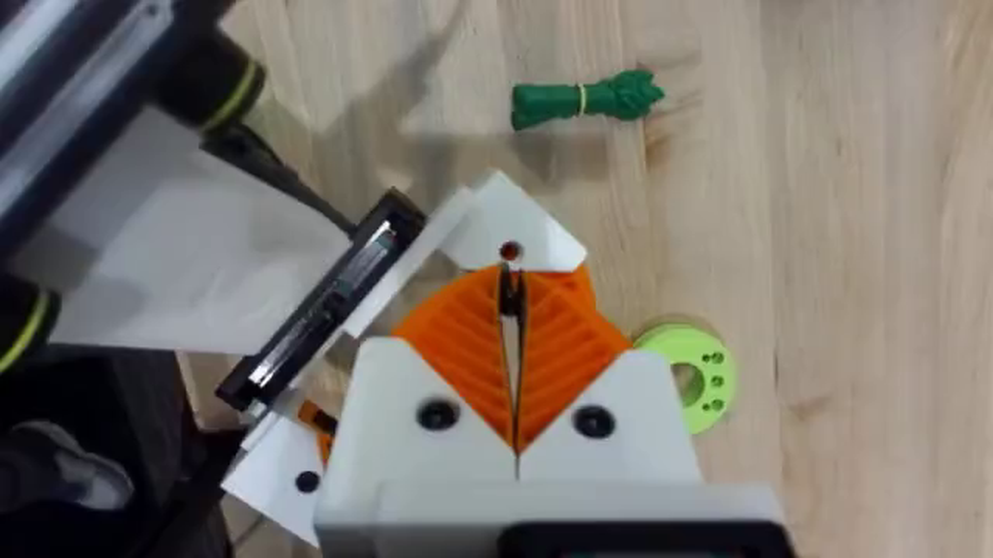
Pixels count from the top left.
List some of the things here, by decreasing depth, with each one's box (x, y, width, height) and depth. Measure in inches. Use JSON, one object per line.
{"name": "lime green plastic ring", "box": [635, 324, 102, 110], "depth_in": 16.9}
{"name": "green toy broccoli bunch", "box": [510, 70, 154, 60], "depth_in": 14.8}

